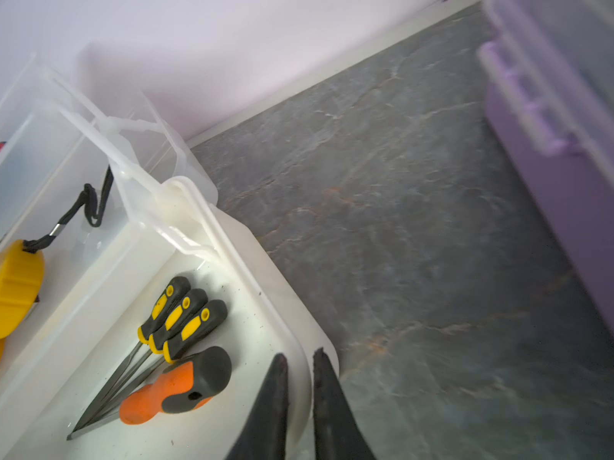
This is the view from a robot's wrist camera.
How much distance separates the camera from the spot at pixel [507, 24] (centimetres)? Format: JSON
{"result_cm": 10.4}
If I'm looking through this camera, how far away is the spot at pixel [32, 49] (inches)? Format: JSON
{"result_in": 8.7}
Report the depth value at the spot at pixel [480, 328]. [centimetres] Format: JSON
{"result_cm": 13.4}
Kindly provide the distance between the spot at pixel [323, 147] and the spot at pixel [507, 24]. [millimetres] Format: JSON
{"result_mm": 124}
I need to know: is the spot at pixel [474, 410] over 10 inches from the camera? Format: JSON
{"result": false}
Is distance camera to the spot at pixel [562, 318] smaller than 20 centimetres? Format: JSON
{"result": true}
